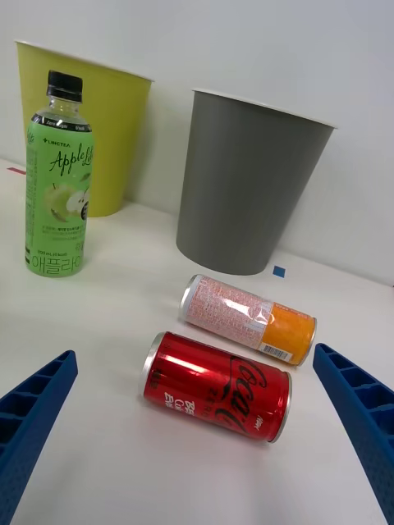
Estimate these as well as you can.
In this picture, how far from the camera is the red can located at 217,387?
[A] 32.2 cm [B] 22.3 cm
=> B
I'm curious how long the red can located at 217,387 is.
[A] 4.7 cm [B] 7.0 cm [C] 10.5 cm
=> C
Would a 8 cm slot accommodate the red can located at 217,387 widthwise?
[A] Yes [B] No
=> A
